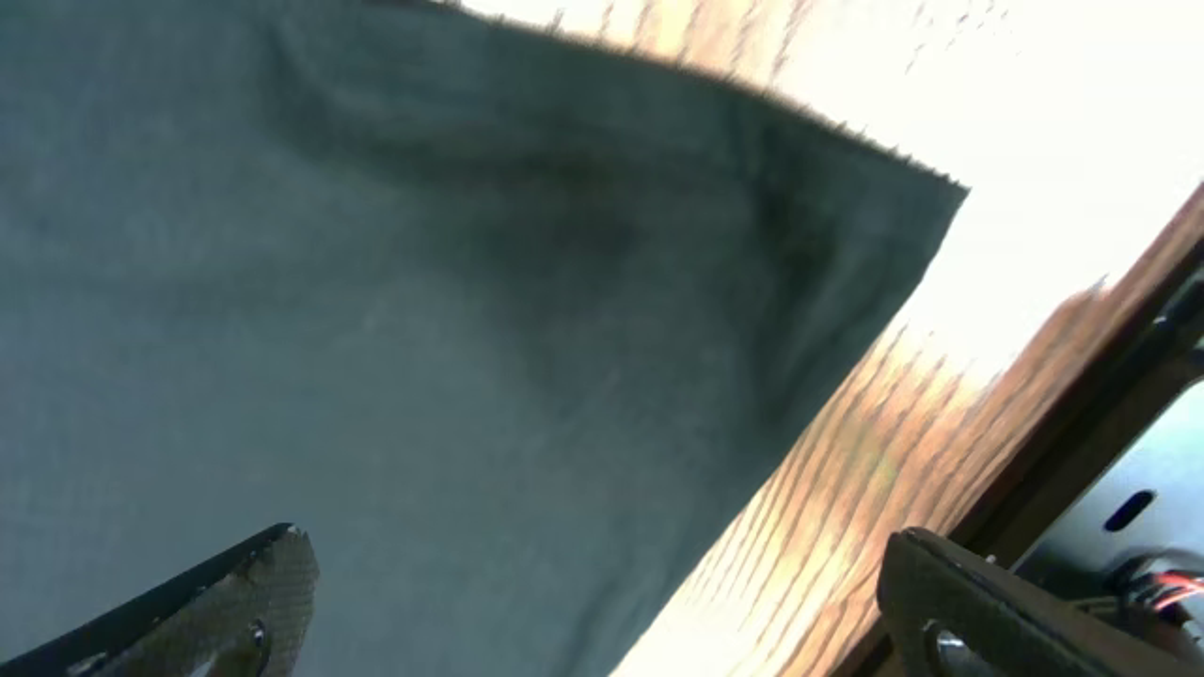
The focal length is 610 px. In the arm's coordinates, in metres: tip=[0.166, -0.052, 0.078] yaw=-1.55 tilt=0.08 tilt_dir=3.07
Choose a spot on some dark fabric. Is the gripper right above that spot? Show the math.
Dark fabric: at (454, 284)
Going straight down, the gripper lands at: (600, 308)
Gap right in the picture ≈ -0.041 m
Gap up in the picture ≈ 0.006 m
Picture right, in the arm's axes = (cos(yaw), sin(yaw)) = (cos(-1.55), sin(-1.55)) = (0.021, -1.000)
Picture up, in the arm's axes = (-sin(yaw), cos(yaw)) = (1.000, 0.021)
Move = gap right * picture right + gap up * picture up = -0.041 * (0.021, -1.000) + 0.006 * (1.000, 0.021) = (0.005, 0.041) m
Target = tip + move = (0.166, -0.052) + (0.005, 0.041) = (0.171, -0.011) m
Distance to move = sqrt(0.005^2 + 0.041^2) = 0.041 m
Lined up (within 0.02 m)? 0.041 >= 0.02, so no
